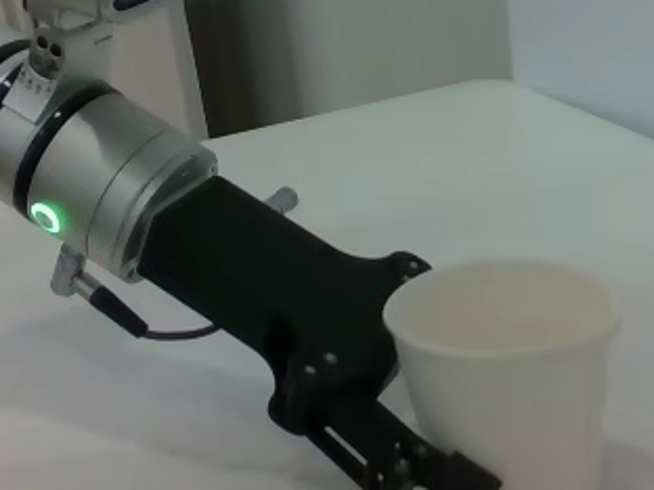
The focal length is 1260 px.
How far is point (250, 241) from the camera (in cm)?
43.3
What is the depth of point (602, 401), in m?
0.416
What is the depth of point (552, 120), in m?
0.882
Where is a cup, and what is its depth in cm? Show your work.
Pixel: (522, 405)
Edges: (424, 431), (605, 385)
Size in the image = √((605 - 424)² + (431 - 385)²) = 187 px
Physical size ≈ 6.0 cm
Depth = focal length · physical size / size in the image = 1260 · 6.0 / 187 = 40.4 cm
